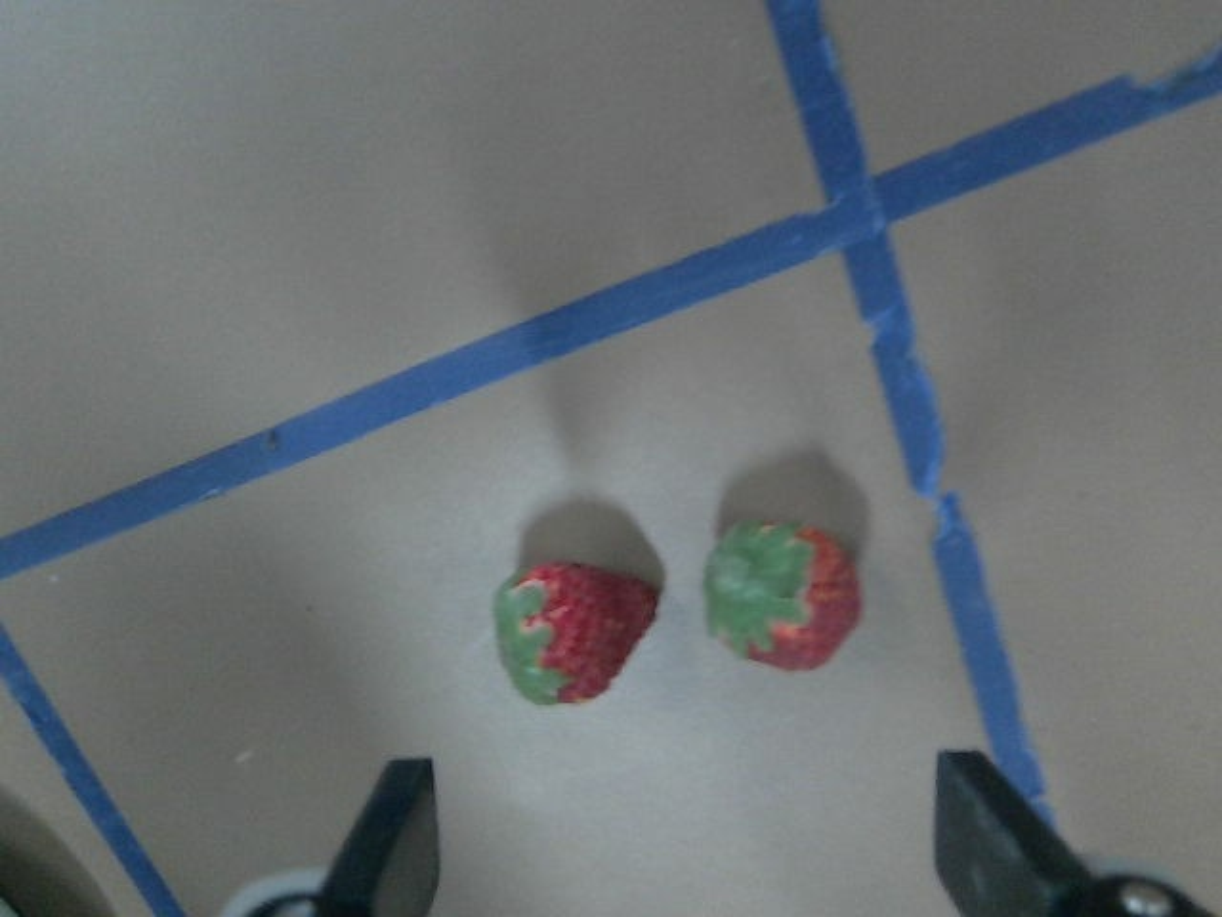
### need width of the strawberry @ x=569, y=619
(Unit: centimetres) A rough figure will do. Number only.
3

